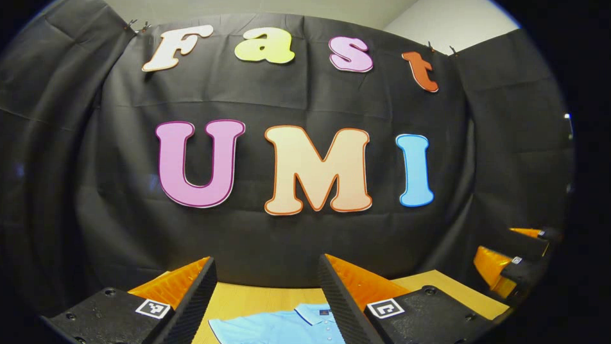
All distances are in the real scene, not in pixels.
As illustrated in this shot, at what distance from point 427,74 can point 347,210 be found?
806 mm

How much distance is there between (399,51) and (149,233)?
137.6 cm

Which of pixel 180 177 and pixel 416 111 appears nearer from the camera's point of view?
pixel 180 177

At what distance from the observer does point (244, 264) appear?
563 millimetres

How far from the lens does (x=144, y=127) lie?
0.547 metres

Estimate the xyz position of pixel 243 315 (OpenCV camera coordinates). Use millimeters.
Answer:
(-140, 434, 399)

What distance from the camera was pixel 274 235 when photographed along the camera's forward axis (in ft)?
1.901

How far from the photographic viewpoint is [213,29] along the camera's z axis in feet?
2.269

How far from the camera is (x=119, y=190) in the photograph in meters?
0.501

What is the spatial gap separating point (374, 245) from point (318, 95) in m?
0.609

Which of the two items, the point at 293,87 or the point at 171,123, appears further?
the point at 293,87

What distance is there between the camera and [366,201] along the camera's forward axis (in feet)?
2.052

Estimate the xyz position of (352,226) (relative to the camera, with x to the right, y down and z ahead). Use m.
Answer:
(0.153, 0.191, 0.614)

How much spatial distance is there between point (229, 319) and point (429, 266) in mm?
760

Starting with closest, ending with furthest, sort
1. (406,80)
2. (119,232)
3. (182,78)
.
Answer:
(119,232), (182,78), (406,80)

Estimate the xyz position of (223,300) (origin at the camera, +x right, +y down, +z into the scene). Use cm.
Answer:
(-21.8, 43.1, 45.6)

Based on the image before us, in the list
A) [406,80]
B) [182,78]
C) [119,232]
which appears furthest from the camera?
[406,80]

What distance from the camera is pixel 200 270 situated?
4.33 inches

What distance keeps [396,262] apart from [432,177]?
1.219ft

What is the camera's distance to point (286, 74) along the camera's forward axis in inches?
26.54

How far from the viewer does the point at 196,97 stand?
60.2 centimetres

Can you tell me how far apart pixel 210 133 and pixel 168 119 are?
18.9cm

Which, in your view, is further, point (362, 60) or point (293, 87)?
point (362, 60)
